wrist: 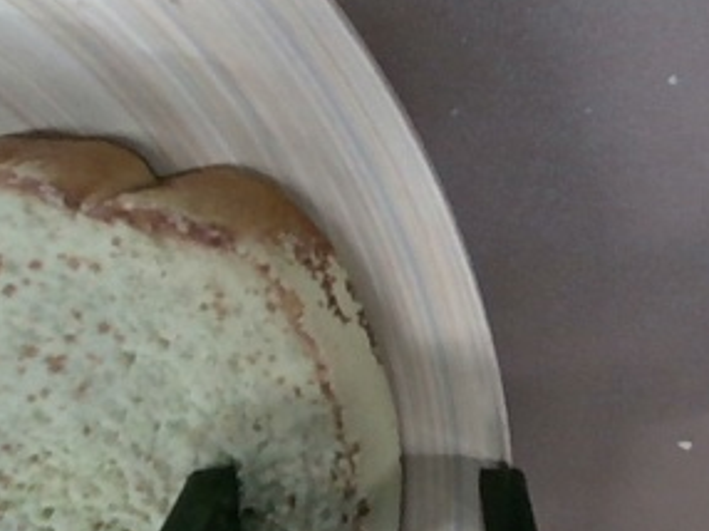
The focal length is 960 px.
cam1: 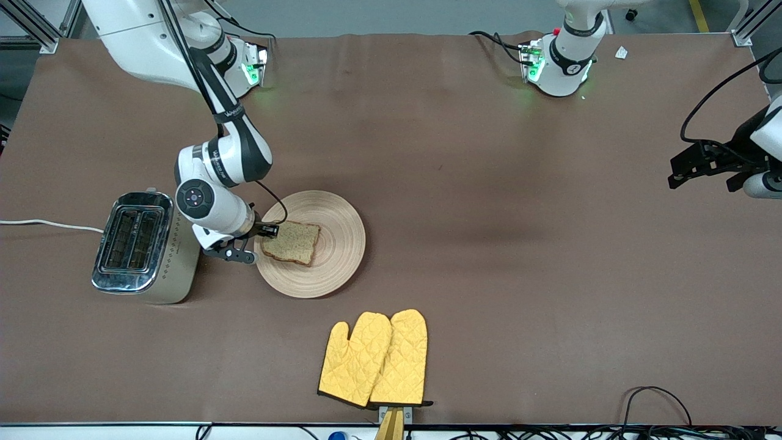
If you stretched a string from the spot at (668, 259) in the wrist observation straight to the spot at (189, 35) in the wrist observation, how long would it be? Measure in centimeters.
10.7

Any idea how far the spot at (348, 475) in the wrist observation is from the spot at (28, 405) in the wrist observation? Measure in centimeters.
5.4

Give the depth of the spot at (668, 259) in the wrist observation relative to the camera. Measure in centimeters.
19.4

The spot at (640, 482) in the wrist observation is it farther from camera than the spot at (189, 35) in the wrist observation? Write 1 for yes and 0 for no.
1

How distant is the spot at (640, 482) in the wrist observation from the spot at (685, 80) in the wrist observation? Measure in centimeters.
8.9

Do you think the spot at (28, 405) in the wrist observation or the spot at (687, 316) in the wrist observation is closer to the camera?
spot at (28, 405) in the wrist observation

